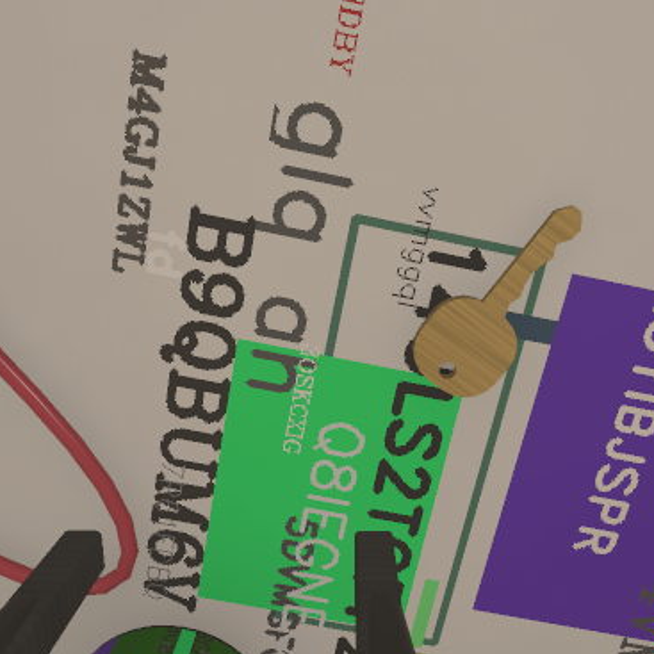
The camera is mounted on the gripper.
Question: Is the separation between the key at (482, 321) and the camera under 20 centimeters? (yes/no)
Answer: yes

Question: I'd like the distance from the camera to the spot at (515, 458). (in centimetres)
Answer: 15.9 centimeters

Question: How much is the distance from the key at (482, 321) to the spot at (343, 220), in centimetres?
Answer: 3.9 centimeters

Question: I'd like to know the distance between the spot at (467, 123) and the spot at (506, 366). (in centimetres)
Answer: 5.4 centimeters

